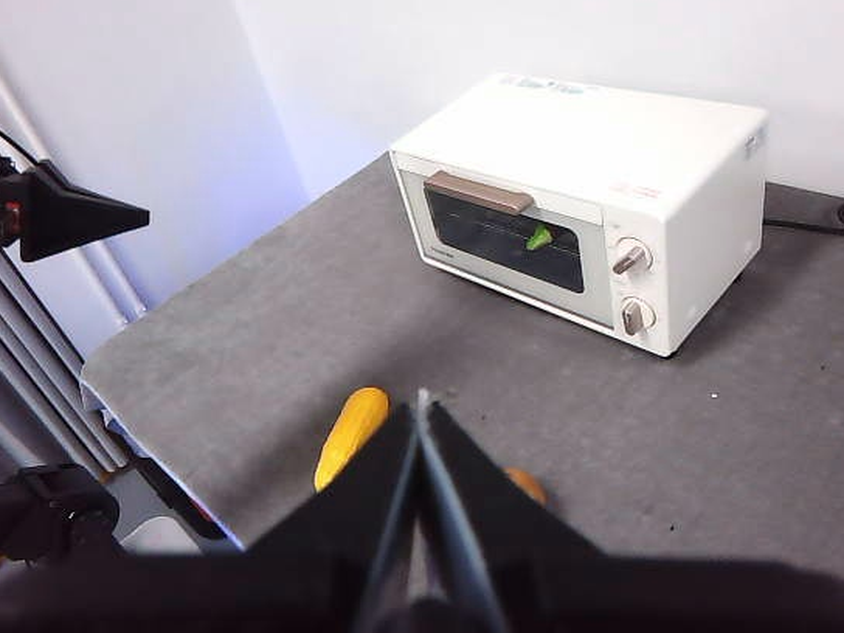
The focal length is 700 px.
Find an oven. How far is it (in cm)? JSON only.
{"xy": [582, 210], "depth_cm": 66.8}
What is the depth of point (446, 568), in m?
0.098
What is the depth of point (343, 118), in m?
1.509
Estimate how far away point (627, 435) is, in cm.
68.4
